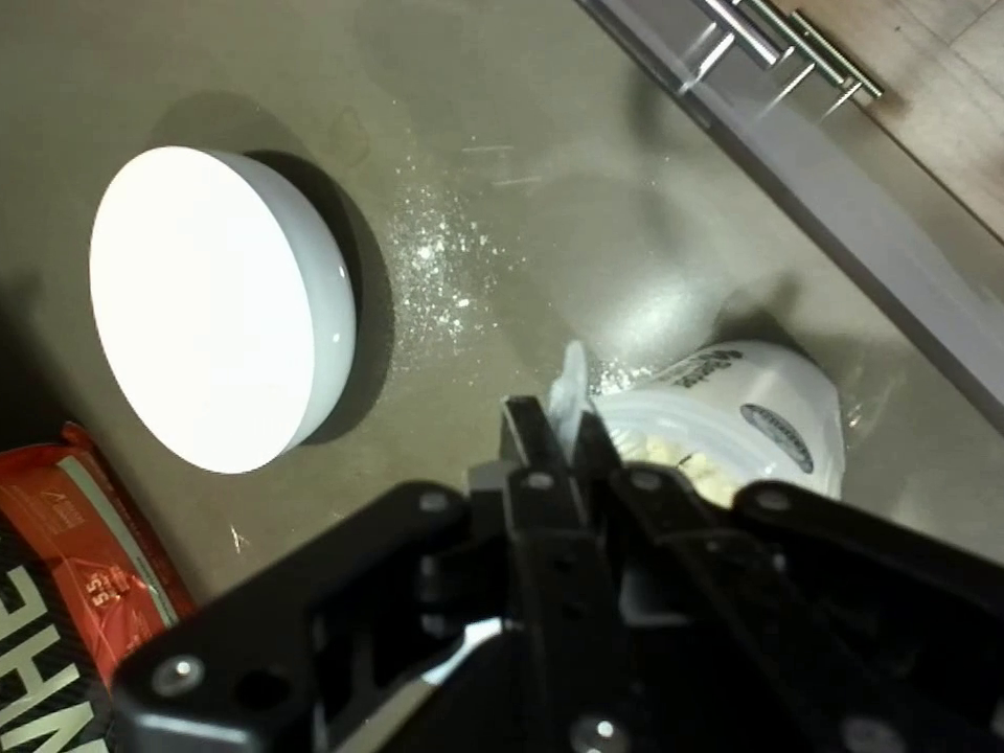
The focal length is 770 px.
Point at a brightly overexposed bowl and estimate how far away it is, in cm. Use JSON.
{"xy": [223, 301], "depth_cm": 40.0}
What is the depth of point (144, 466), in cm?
56.8
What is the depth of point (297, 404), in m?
0.36
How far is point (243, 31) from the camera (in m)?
0.41
